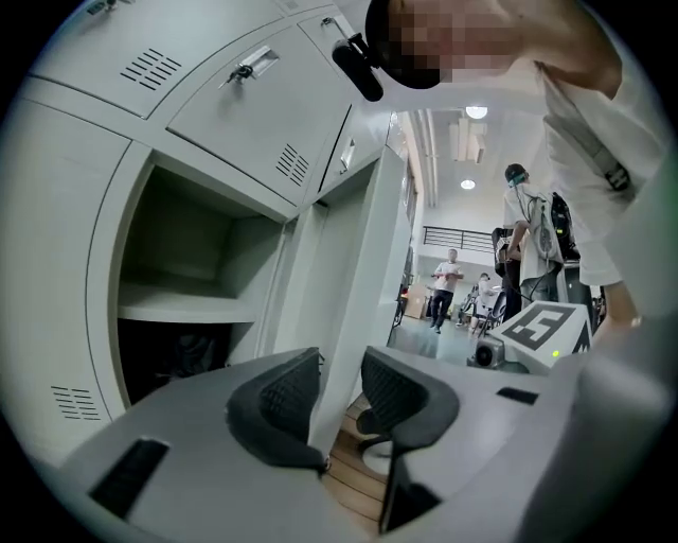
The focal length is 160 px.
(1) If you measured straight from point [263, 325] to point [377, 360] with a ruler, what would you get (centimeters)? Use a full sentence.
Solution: From point [263, 325] to point [377, 360] it is 26.9 centimetres.
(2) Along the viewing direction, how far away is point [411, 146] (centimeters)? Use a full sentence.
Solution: Point [411, 146] appears at a camera distance of 344.7 centimetres.
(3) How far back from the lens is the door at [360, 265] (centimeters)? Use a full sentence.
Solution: The camera is separated from the door at [360, 265] by 10.0 centimetres.
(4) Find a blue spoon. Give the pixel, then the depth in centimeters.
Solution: I can't see the blue spoon here.
